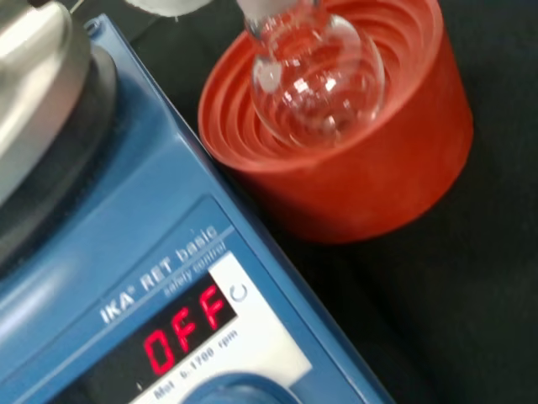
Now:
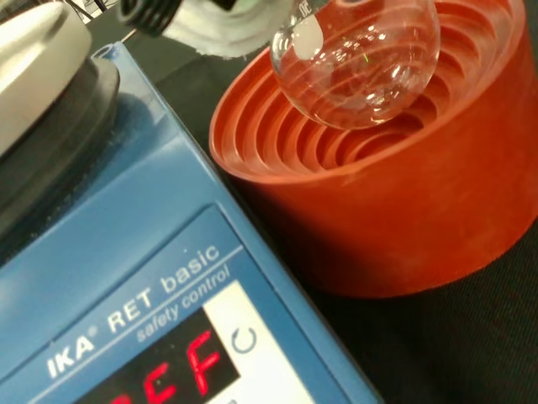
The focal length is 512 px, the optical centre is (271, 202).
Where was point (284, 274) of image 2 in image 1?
[263, 246]
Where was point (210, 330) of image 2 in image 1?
[215, 286]
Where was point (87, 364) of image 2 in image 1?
[130, 312]
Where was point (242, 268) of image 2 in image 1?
[233, 242]
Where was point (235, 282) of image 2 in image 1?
[230, 253]
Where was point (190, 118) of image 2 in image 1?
[174, 78]
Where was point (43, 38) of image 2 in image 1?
[56, 51]
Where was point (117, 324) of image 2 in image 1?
[148, 284]
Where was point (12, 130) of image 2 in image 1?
[44, 136]
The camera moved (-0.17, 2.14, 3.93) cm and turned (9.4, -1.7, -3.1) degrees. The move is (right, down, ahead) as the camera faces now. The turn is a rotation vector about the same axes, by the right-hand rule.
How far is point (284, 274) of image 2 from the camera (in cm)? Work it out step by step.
Same point in image 1: (263, 246)
Lens distortion: small
With the camera's turn undone = (263, 246) rotated by (-9.4, 1.7, 3.1) degrees = (273, 332)
Disparity in y = 332 − 274 = 58 px
Pixels from centre = 332 − 202 = 130 px
Depth = (focal length × move down − pixels from centre × move ahead) / disparity = (512 × 2.14 − 130 × 3.93) / 58 = (1095.68 − 510.9) / 58 = 584.78 / 58 = 10.1 cm
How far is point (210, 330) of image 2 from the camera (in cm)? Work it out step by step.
Same point in image 1: (215, 286)
Lens distortion: small
With the camera's turn undone = (215, 286) rotated by (-9.4, 1.7, 3.1) degrees = (221, 372)
Disparity in y = 372 − 330 = 42 px
Pixels from centre = 372 − 202 = 170 px
Depth = (focal length × move down − pixels from centre × move ahead) / disparity = (512 × 2.14 − 170 × 3.93) / 42 = (1095.68 − 668.1) / 42 = 427.58 / 42 = 10.2 cm
